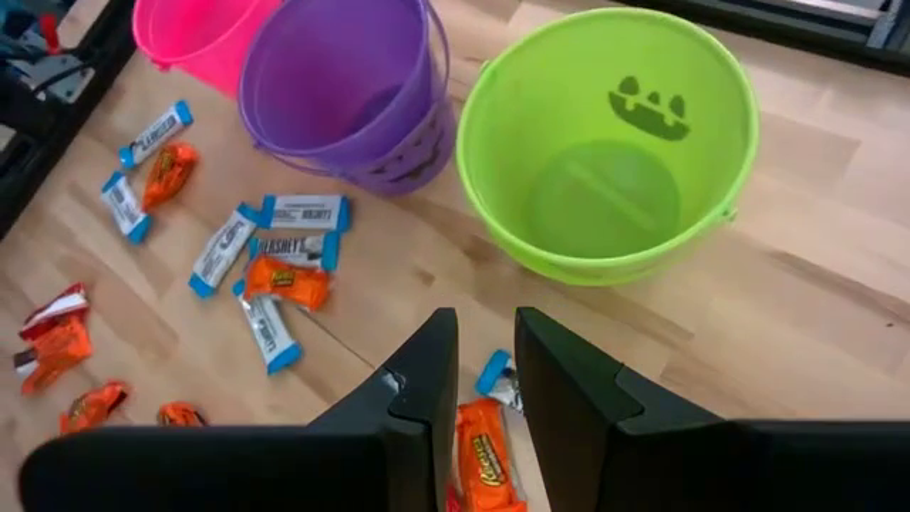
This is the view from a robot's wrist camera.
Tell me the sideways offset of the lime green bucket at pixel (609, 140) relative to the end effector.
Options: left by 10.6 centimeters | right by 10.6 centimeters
right by 10.6 centimeters
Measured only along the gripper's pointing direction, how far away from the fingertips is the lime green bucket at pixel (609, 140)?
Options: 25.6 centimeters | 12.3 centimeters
25.6 centimeters
